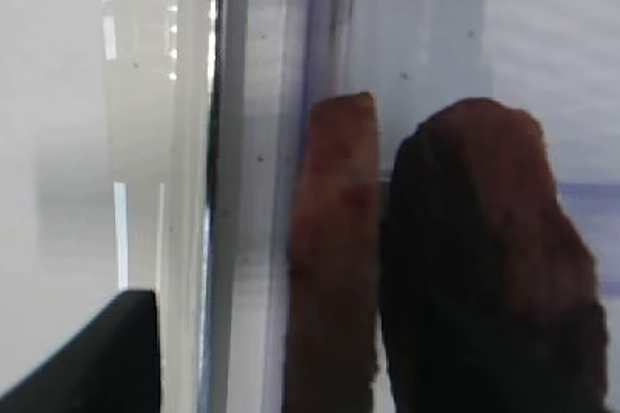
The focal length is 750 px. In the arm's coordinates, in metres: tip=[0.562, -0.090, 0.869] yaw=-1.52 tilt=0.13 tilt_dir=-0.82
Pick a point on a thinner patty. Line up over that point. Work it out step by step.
Thinner patty: pixel (325, 332)
Where the gripper would land: (286, 330)
Gap right in the image ≈ 0.006 m
Gap up in the image ≈ 0.001 m
Image right, in the arm's axes = (cos(yaw), sin(yaw)) = (cos(-1.52), sin(-1.52)) = (0.051, -0.999)
Image up, in the arm's axes = (-sin(yaw), cos(yaw)) = (0.999, 0.051)
Move = gap right * image right + gap up * image up = 0.006 * (0.051, -0.999) + 0.001 * (0.999, 0.051) = (0.001, -0.006) m
Target = tip + move = (0.562, -0.090) + (0.001, -0.006) = (0.563, -0.096) m
Length of the move = sqrt(0.001^2 + (-0.006)^2) = 0.006 m
Already lined up (within 0.02 m)? 0.006 < 0.02, so yes
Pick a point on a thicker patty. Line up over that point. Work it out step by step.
Thicker patty: pixel (486, 210)
Where the gripper would land: (286, 330)
Gap right in the image ≈ 0.033 m
Gap up in the image ≈ 0.019 m
Image right, in the arm's axes = (cos(yaw), sin(yaw)) = (cos(-1.52), sin(-1.52)) = (0.051, -0.999)
Image up, in the arm's axes = (-sin(yaw), cos(yaw)) = (0.999, 0.051)
Move = gap right * image right + gap up * image up = 0.033 * (0.051, -0.999) + 0.019 * (0.999, 0.051) = (0.021, -0.032) m
Target = tip + move = (0.562, -0.090) + (0.021, -0.032) = (0.583, -0.122) m
Length of the move = sqrt(0.021^2 + (-0.032)^2) = 0.038 m
Already lined up (within 0.02 m)? 0.038 >= 0.02, so no
